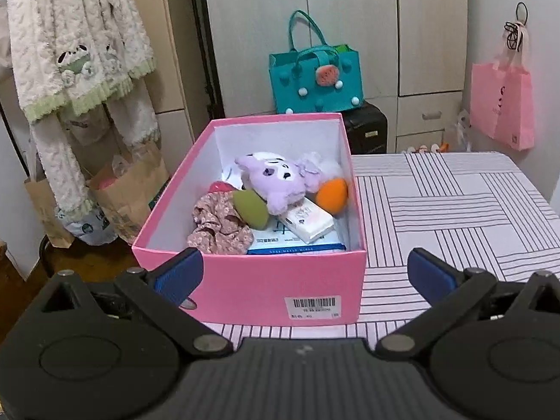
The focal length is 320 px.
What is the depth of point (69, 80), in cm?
68.2
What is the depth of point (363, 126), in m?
1.05
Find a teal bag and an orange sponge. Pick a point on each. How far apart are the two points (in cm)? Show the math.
Teal bag: at (319, 78), depth ≈ 95.7 cm
Orange sponge: at (333, 195), depth ≈ 40.0 cm
Gap across the image ≈ 32.2 cm
Depth gap = 95.7 − 40.0 = 55.7 cm
Straight-line distance = √(gap across the image² + depth gap²) = √(32.2² + 55.7²) = 64.3 cm
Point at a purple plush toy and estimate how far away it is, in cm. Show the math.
Pixel: (276, 179)
Edges: (254, 190), (293, 162)
Size in the image = √((293 − 254)² + (190 − 162)²) = 48 px
True size ≈ 6.1 cm
Depth = focal length × true size / size in the image = 320 × 6.1 / 48 = 40.7 cm
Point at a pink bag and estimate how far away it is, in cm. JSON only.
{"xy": [502, 105], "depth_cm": 95.3}
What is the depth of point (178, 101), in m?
1.22
